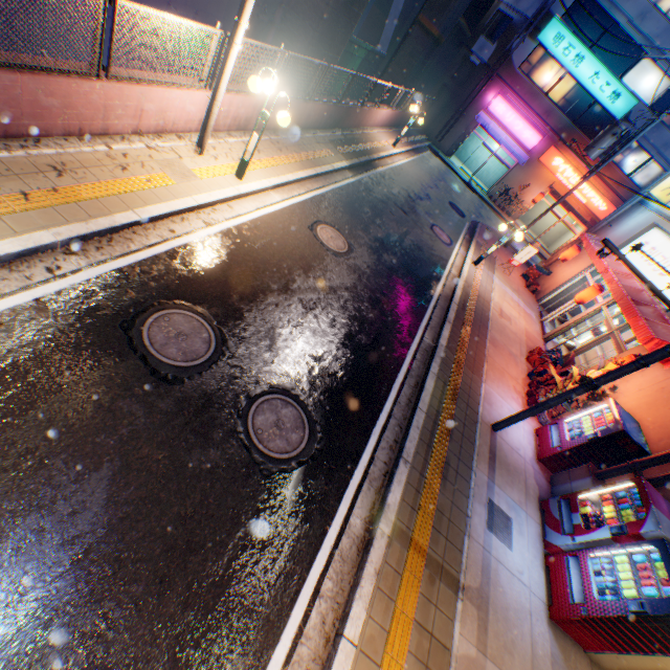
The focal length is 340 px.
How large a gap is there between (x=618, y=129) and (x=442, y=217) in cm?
867

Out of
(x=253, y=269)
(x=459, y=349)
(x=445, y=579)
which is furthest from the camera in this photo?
(x=459, y=349)

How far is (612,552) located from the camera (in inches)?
232

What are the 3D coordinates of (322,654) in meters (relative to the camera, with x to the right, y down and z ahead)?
(-0.14, 3.73, 3.90)

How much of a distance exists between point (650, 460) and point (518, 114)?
26598 mm

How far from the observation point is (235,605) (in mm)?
3725

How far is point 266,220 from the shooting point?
8.30 meters

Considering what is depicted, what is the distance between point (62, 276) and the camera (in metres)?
4.71

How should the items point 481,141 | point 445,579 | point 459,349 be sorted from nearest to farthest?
point 445,579 → point 459,349 → point 481,141

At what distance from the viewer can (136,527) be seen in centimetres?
363

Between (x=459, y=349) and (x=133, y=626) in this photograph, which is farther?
(x=459, y=349)

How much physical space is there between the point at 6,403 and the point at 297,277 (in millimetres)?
5306

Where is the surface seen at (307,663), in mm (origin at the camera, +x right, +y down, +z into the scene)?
(-313, 3706, 3783)

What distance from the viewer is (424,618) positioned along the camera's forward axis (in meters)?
4.63

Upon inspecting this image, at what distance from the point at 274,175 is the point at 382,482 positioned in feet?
27.2

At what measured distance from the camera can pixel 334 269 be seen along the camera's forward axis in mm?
8773

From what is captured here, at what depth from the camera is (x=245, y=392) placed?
5297 mm

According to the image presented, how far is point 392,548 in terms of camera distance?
4.95 m

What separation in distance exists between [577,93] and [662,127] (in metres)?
5.71

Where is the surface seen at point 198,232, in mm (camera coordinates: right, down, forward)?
(-2740, -2047, 6719)

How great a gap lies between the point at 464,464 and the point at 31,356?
7353mm

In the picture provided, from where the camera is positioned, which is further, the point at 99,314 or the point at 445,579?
the point at 445,579

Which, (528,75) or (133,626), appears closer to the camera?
(133,626)
